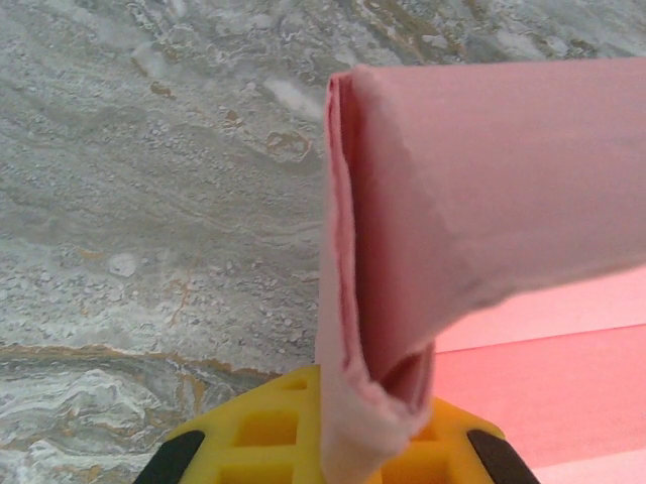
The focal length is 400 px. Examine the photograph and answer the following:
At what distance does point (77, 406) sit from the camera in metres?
0.159

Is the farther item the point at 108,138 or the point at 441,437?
the point at 108,138

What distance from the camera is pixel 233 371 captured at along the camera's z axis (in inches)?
7.00

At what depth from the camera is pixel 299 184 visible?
19.8 cm

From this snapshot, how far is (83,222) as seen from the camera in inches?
6.62

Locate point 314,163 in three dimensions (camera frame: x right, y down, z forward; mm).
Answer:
(-7, -40, 201)

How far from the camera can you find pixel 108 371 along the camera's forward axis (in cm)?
16.4

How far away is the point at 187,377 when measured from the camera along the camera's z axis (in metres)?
0.172

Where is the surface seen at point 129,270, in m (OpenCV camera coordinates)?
(-0.086, 0.012, 0.171)

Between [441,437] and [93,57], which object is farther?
[93,57]

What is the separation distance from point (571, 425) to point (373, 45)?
201 millimetres

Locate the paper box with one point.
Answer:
(485, 171)

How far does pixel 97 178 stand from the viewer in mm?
172

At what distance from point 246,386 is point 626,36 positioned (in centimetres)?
34.5

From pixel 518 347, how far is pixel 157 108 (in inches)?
7.14

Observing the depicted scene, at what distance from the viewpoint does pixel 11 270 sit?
0.158m

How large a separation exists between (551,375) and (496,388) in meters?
0.021

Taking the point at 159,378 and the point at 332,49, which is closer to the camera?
the point at 159,378
